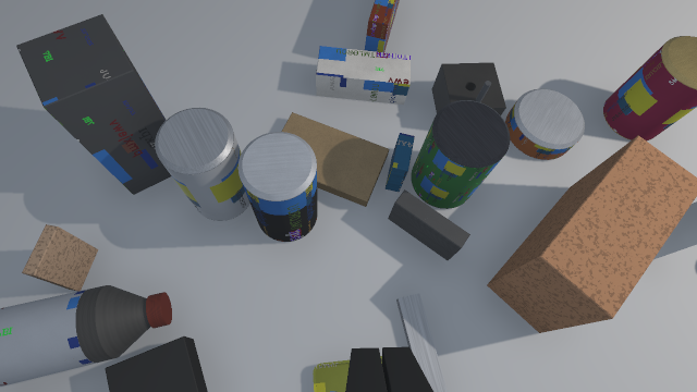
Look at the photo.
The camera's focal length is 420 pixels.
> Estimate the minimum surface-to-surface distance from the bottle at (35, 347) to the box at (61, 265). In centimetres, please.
1.1 cm
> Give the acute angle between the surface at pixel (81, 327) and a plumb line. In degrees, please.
79 deg
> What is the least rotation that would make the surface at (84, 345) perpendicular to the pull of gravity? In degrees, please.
40 deg
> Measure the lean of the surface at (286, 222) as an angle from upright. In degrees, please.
0 deg
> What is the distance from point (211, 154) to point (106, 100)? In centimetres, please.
9.2 cm
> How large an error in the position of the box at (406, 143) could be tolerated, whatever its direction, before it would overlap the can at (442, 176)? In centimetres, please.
0.9 cm
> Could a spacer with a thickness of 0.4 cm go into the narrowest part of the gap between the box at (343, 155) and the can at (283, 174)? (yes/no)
yes
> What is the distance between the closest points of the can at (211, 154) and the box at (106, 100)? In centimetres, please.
1.9 cm
